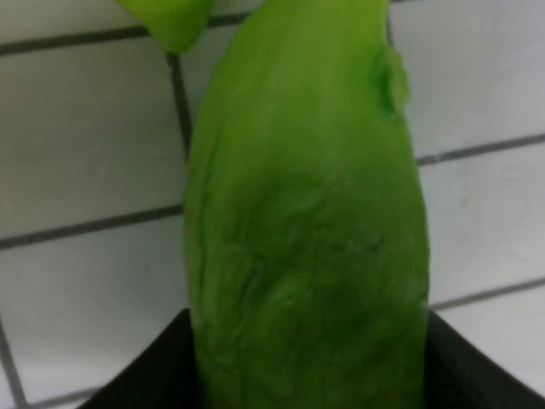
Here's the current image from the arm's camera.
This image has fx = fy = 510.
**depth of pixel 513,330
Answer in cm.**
14.3 cm

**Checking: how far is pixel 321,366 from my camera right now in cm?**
8.0 cm

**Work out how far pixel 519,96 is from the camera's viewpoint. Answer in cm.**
13.1 cm

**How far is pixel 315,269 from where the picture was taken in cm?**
7.9 cm

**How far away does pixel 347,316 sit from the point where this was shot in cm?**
8.1 cm

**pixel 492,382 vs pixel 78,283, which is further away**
Pixel 78,283

